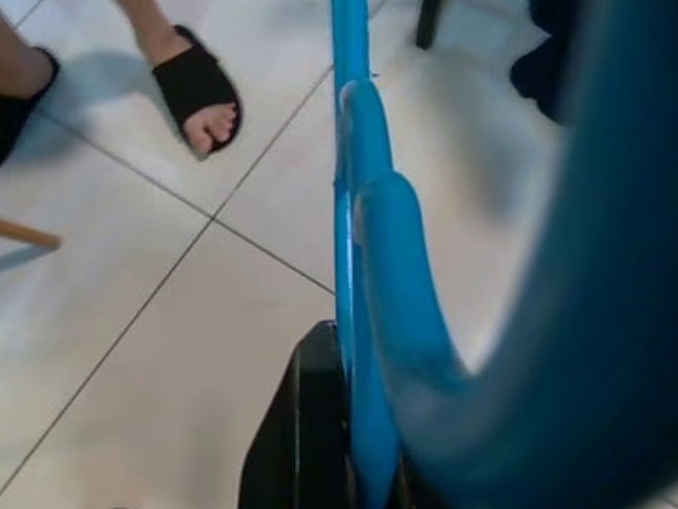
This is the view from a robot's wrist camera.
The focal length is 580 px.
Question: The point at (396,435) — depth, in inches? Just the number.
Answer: 2.7

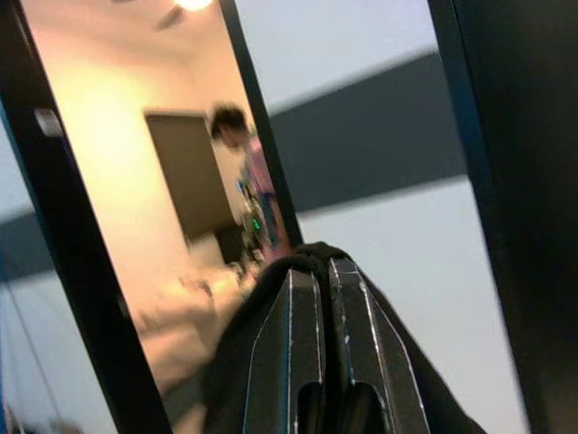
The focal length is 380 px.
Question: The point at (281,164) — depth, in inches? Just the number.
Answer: 30.6

